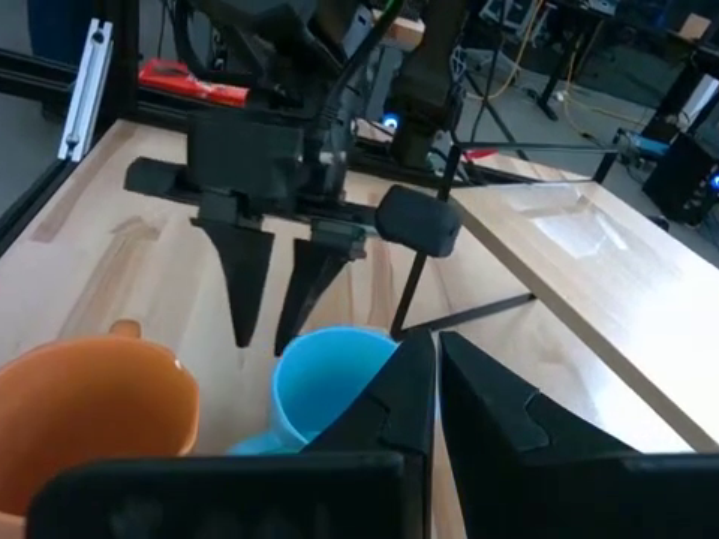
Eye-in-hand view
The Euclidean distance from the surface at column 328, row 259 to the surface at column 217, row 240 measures 2.5 inches.
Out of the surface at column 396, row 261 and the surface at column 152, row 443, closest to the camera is the surface at column 152, row 443.
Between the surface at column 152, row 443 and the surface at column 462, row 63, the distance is 19.7 inches.
